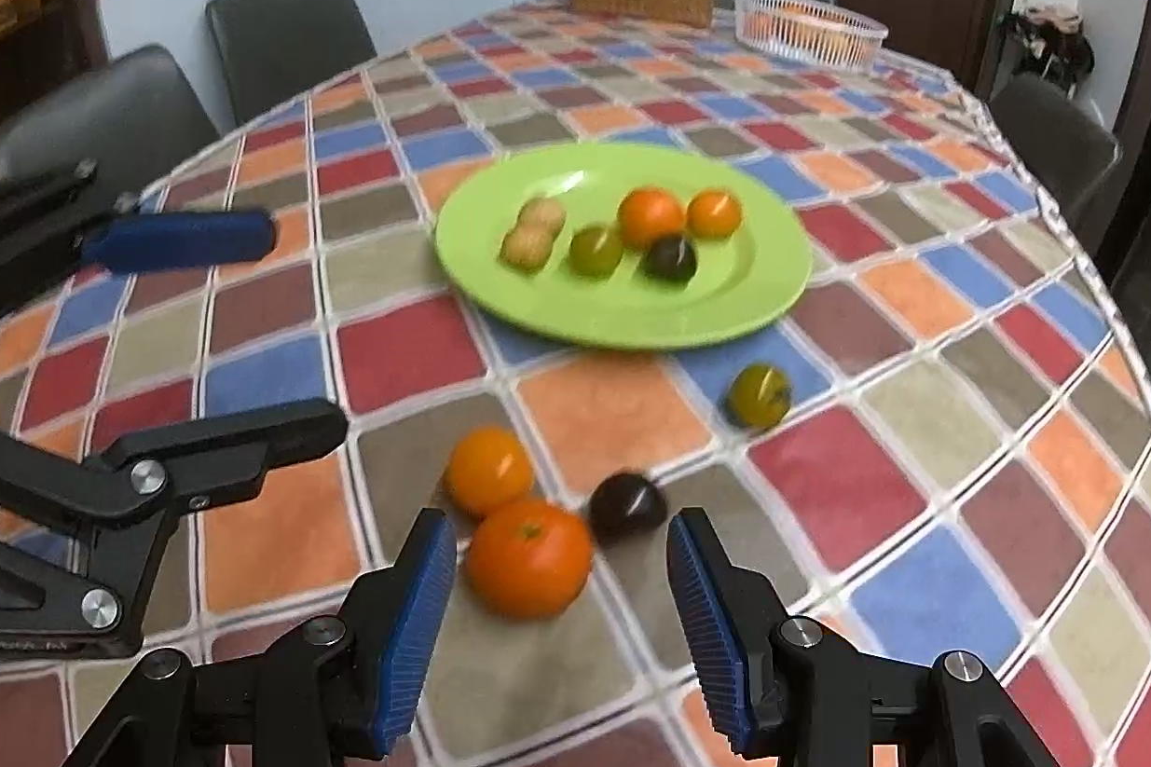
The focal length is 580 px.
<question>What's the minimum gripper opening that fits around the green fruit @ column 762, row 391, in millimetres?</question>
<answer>28 mm</answer>
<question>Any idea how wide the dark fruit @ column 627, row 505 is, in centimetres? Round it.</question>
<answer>3 cm</answer>
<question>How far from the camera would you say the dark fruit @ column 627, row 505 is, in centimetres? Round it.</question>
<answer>19 cm</answer>
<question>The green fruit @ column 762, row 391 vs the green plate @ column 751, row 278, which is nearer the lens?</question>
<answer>The green fruit</answer>
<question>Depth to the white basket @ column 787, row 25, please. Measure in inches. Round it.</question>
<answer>28 in</answer>
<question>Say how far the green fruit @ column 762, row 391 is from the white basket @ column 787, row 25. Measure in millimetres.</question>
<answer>764 mm</answer>
